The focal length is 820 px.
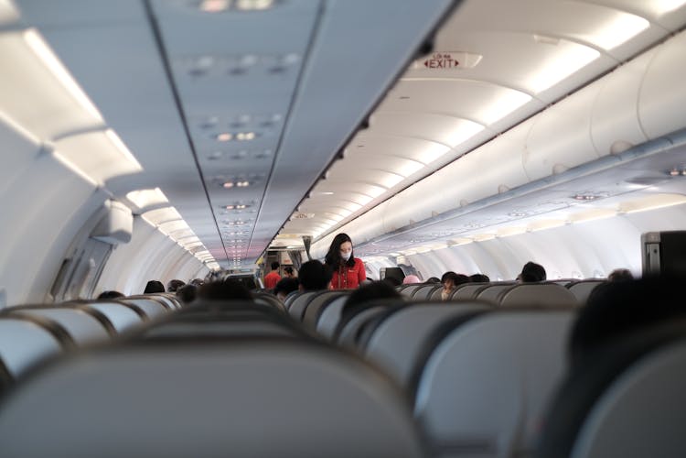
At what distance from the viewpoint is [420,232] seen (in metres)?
22.4

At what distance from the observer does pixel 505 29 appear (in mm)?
10727

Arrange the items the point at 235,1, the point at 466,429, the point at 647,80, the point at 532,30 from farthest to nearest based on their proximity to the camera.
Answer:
1. the point at 532,30
2. the point at 647,80
3. the point at 235,1
4. the point at 466,429

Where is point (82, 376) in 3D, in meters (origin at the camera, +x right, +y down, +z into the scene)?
(-0.41, 0.23, 1.28)

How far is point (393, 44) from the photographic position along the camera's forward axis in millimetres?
6324

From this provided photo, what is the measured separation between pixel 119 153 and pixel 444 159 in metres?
8.53

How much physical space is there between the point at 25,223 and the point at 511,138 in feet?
23.8

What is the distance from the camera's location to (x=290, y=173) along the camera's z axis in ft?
44.0

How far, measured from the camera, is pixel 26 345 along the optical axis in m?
3.60

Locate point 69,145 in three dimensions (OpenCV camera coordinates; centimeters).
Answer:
(-363, -111, 1081)

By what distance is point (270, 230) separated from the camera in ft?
82.6

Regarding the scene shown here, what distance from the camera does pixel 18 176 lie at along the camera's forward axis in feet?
30.7

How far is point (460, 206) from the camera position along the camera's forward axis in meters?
15.9

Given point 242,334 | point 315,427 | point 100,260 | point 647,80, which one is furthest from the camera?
point 100,260

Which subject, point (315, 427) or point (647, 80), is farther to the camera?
point (647, 80)

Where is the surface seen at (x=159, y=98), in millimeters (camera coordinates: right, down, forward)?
(-1720, -1223, 7652)

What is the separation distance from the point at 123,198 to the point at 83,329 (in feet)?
38.5

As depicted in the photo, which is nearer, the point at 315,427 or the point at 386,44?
the point at 315,427

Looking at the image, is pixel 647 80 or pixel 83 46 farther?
pixel 647 80

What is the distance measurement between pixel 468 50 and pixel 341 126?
321 centimetres

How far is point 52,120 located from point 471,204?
27.6 feet

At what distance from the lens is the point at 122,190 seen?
14062 millimetres

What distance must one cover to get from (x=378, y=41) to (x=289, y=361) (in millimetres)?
5174
